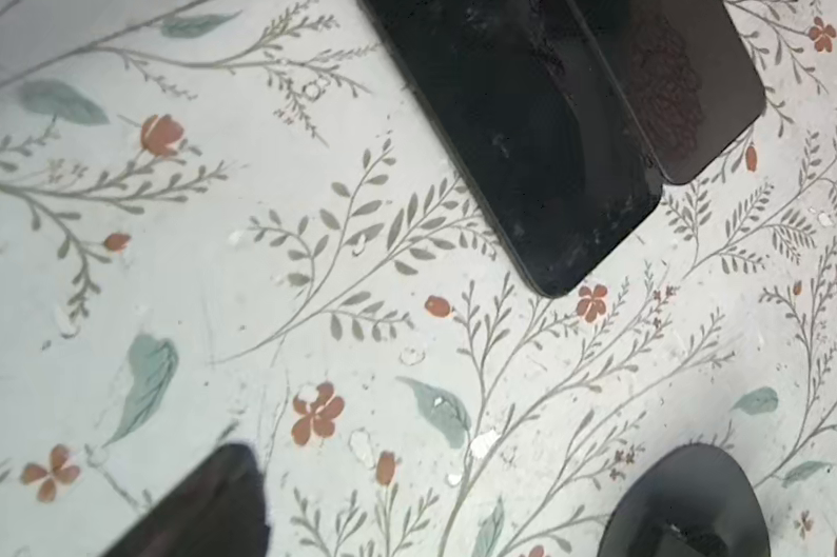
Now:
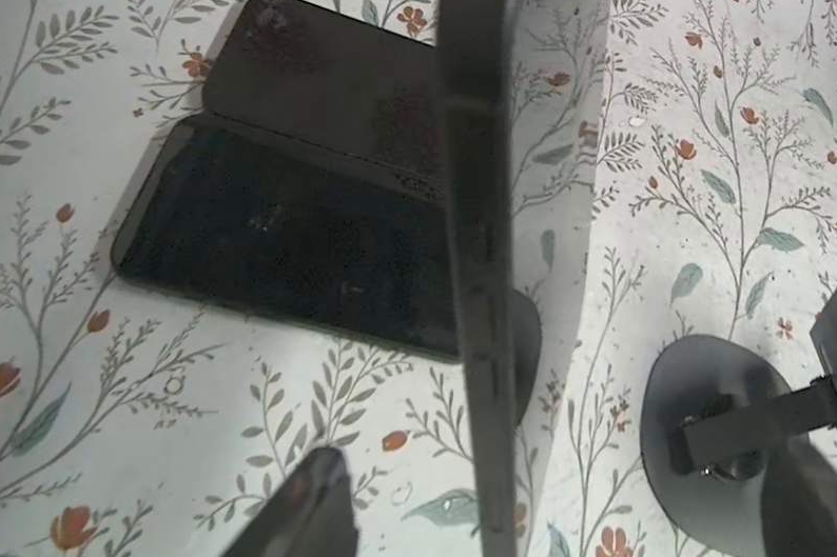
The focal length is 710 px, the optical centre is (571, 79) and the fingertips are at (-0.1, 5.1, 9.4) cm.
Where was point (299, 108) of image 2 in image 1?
out of view
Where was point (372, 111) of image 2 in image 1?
[634, 8]
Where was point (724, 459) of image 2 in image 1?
out of view
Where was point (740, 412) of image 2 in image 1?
out of view
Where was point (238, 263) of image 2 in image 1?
[432, 36]
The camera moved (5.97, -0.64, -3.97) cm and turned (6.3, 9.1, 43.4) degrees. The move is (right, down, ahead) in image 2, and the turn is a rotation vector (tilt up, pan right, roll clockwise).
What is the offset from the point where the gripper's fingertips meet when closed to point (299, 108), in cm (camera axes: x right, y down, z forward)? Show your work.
Match in image 1: out of view, so can't triangulate
Depth by eye ≈ 32.4 cm
Right of the camera = (x - centre x) * depth / focal length = (299 - 571) * 32.4 / 710 = -12.4 cm
Down from the camera = (y - centre y) * depth / focal length = (108 - 79) * 32.4 / 710 = 1.3 cm
From the fingertips = (right, down, depth) - fingertips = (-12.4, 1.3, 32.4) - (-0.1, 5.1, 9.4) = (-12.3, -3.8, 23.0) cm
Between the fingers? no
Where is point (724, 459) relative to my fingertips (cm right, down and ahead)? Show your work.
Match in image 1: out of view, so can't triangulate
Depth by eye ≈ 29.4 cm
Right of the camera ≈ 6.4 cm
Down from the camera ≈ 14.8 cm
From the fingertips = (right, down, depth) - fingertips = (6.4, 14.8, 29.4) - (-0.1, 5.1, 9.4) = (6.5, 9.7, 20.0) cm
Between the fingers? no
